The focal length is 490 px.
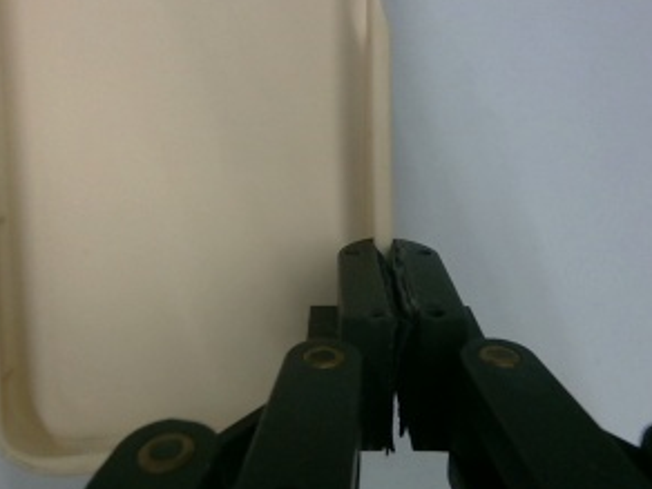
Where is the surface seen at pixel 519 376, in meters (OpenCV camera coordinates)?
(0.024, 0.016, 0.059)

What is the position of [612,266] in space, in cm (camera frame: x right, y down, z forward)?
(10.4, 0.8, 17.2)

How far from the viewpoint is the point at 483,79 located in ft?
0.54

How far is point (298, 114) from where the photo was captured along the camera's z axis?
96 mm

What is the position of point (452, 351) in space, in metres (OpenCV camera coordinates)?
(0.018, 0.016, 0.069)

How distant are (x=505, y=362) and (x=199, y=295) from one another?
0.06 metres

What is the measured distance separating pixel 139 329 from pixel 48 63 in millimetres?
51

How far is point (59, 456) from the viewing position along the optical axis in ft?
0.29

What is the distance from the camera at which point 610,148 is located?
17.6 cm

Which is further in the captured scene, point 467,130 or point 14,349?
point 467,130

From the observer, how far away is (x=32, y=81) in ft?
0.29

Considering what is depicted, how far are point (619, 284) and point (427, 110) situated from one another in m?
0.10

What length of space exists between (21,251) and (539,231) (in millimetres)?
150

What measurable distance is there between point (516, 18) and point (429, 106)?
0.05 meters

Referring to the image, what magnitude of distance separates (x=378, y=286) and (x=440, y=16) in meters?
0.12

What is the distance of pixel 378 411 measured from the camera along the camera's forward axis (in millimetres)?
70

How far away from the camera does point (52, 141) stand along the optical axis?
3.56 inches

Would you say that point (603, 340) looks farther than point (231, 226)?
Yes

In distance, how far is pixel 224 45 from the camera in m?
0.09

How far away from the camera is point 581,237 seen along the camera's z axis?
17.0 cm

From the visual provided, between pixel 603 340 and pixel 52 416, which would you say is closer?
pixel 52 416
